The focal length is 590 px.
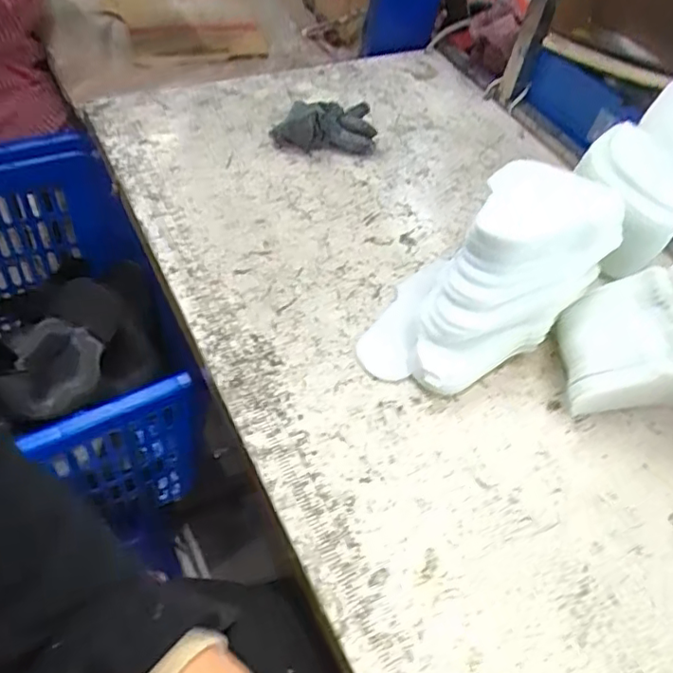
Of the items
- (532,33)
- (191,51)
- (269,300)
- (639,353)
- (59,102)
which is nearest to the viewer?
(639,353)

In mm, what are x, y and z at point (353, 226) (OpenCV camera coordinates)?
(18, -123, 659)

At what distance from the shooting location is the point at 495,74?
87.3cm

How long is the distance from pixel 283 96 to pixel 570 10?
39.4 centimetres

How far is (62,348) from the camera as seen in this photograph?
918 mm

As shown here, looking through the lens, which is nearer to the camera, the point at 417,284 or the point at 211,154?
the point at 417,284

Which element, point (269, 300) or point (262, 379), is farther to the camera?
point (269, 300)

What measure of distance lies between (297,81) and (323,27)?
314 mm

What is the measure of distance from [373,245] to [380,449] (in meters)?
0.246

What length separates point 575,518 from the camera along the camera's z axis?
46.9 centimetres

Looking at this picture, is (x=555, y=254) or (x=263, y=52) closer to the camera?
(x=555, y=254)

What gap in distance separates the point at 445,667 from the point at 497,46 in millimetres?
813

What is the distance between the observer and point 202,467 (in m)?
1.219

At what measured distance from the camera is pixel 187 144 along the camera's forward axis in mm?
736

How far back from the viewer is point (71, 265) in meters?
1.038

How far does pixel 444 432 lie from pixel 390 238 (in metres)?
0.242

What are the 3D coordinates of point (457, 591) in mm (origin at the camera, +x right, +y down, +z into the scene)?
(86, 181, 422)

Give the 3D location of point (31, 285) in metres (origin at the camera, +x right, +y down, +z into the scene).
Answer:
(-0.523, -0.087, 1.016)

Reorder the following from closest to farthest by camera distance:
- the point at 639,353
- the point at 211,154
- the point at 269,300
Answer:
the point at 639,353
the point at 269,300
the point at 211,154

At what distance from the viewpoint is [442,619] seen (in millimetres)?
409

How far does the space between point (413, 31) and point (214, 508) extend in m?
0.929

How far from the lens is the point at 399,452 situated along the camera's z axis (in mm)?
487

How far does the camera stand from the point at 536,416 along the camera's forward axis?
0.525 meters
